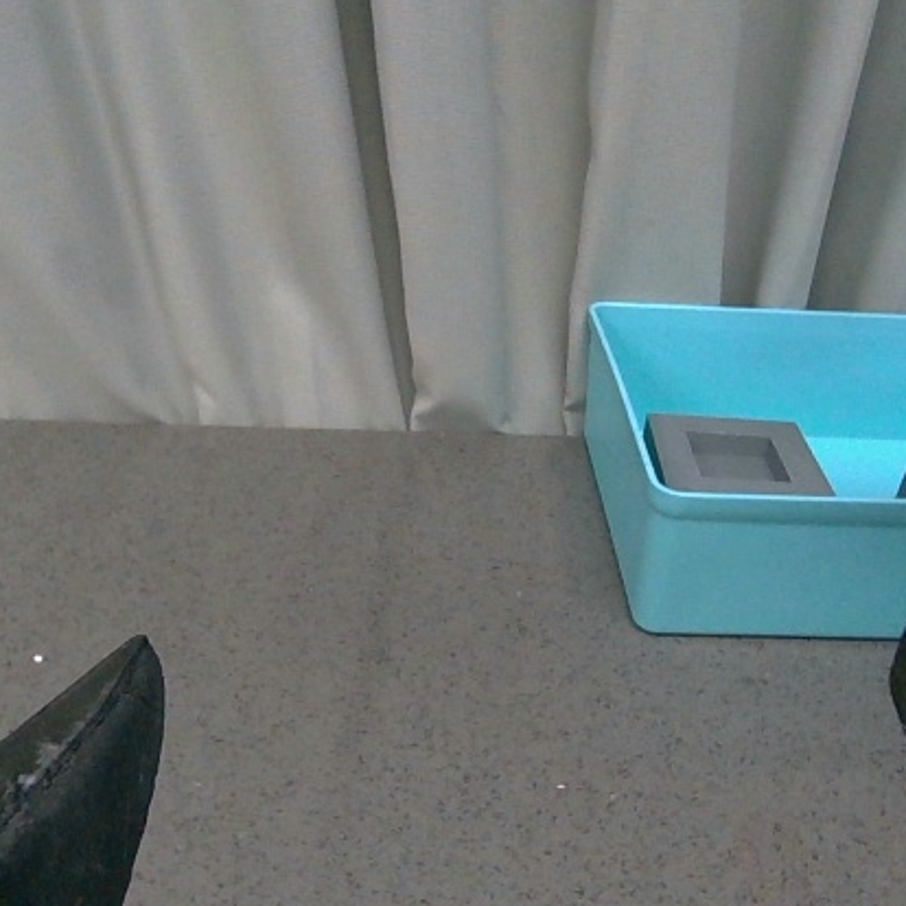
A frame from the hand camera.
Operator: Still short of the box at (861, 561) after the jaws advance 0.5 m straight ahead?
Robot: No
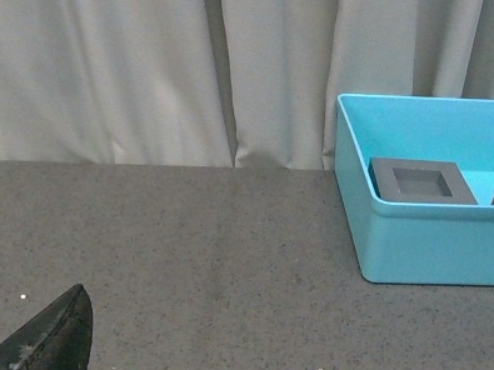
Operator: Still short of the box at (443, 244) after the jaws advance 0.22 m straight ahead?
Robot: Yes
